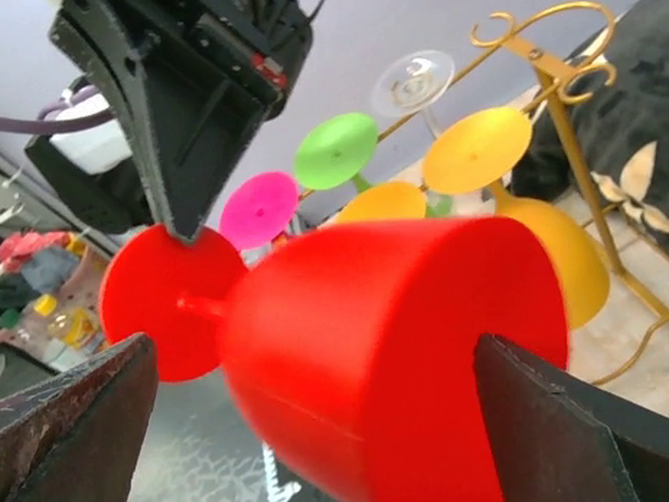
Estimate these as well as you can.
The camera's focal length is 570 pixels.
the point at [358, 13] distance to camera: 82.2 cm
the point at [116, 352] distance to camera: 12.3 cm
the point at [222, 103] distance to camera: 27.8 cm
the point at [460, 139] distance to camera: 38.6 cm
the point at [495, 313] distance to camera: 13.9 cm
the point at [19, 280] distance to camera: 96.5 cm
